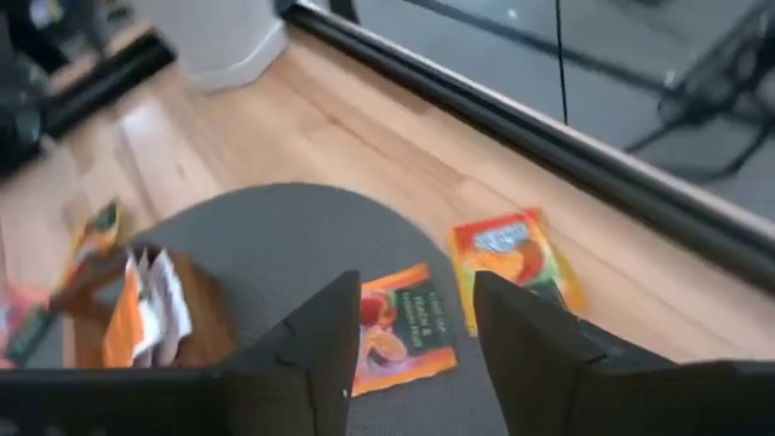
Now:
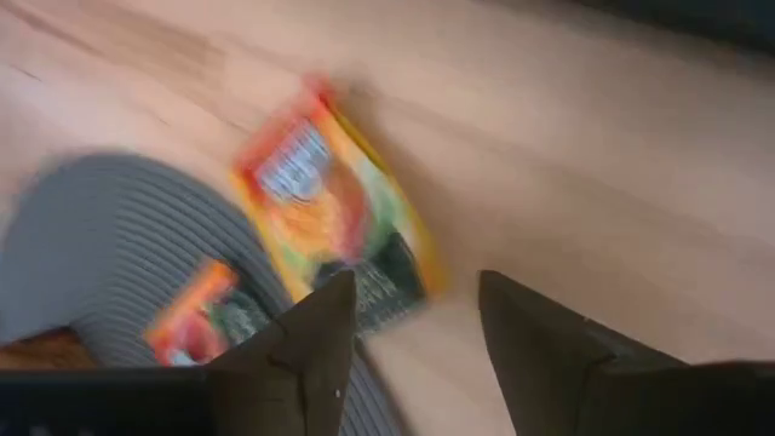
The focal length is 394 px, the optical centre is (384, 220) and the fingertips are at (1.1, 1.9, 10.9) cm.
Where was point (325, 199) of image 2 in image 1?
[514, 255]
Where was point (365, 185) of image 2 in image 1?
[545, 255]
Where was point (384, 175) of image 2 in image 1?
[554, 257]
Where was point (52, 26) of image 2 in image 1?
[348, 128]
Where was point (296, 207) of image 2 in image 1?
[491, 255]
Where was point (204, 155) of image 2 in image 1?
[431, 220]
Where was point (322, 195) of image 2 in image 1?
[513, 253]
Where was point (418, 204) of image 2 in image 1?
[569, 275]
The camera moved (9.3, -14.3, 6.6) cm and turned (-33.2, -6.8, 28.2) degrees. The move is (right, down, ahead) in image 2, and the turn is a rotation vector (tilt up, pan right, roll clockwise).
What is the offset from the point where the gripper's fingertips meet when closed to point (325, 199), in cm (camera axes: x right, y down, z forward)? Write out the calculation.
In image 1: (514, 255)
Lens distortion: small
With the camera's turn undone = (514, 255) rotated by (33.2, 6.8, -28.2) degrees = (534, -88)
Shift in y = -88 - 199 = -287 px
Pixels from centre = -88 - 220 = -308 px
Depth = (focal length * move down - pixels from centre * move ahead) / shift = (394 * (-14.3) - (-308) * 6.6) / (-287) = (-5634.2 - (-2032.8)) / (-287) = -3601.4 / (-287) = 12.5 cm
Right of the camera = (x - centre x) * depth / focal length = (325 - 384) * 12.5 / 394 = -1.9 cm
Down from the camera = (y - centre y) * depth / focal length = (199 - 220) * 12.5 / 394 = -0.7 cm
From the fingertips = (right, down, depth) - fingertips = (-1.9, -0.7, 12.5) - (1.1, 1.9, 10.9) = (-3.0, -2.6, 1.6) cm
Is that point where the fingertips would close? no
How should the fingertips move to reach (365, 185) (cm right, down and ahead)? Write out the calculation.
In image 1: (545, 255)
Lens distortion: small
With the camera's turn undone = (545, 255) rotated by (33.2, 6.8, -28.2) degrees = (573, -112)
Shift in y = -112 - 185 = -297 px
Pixels from centre = -112 - 220 = -332 px
Depth = (focal length * move down - pixels from centre * move ahead) / shift = (394 * (-14.3) - (-332) * 6.6) / (-297) = (-5634.2 - (-2191.2)) / (-297) = -3443 / (-297) = 11.6 cm
Right of the camera = (x - centre x) * depth / focal length = (365 - 384) * 11.6 / 394 = -0.6 cm
Down from the camera = (y - centre y) * depth / focal length = (185 - 220) * 11.6 / 394 = -1.0 cm
From the fingertips = (right, down, depth) - fingertips = (-0.6, -1.0, 11.6) - (1.1, 1.9, 10.9) = (-1.7, -2.9, 0.7) cm
Is that point where the fingertips would close? no
